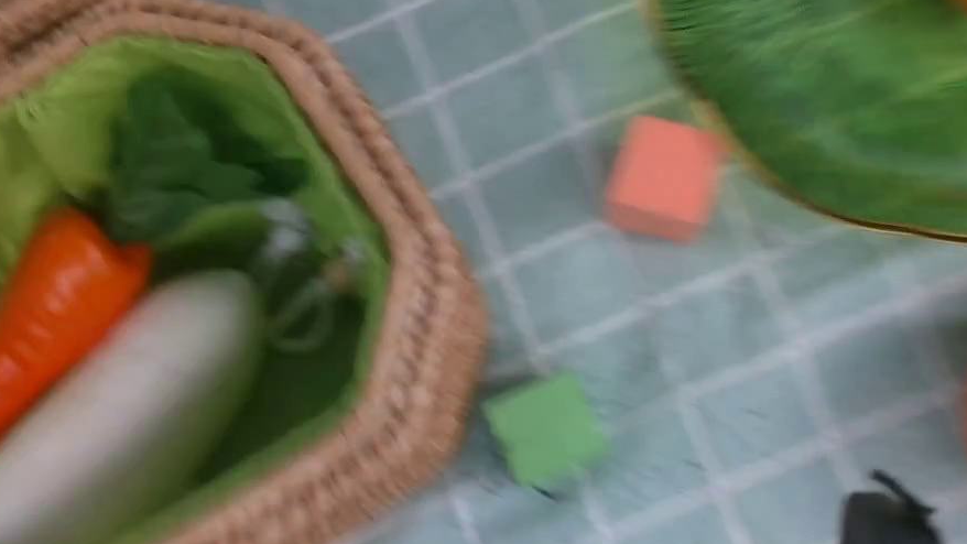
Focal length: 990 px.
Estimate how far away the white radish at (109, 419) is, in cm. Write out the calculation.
Physical size ≈ 5.5 cm
Opposite edges: (66, 376), (177, 486)
Apparent size = √((177 − 66)² + (486 − 376)²) = 156 px
Depth = focal length × physical size / apparent size = 990 × 5.5 / 156 = 34.9 cm
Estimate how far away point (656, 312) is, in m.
0.43
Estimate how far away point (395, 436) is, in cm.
30.0
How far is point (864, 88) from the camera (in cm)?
40.3
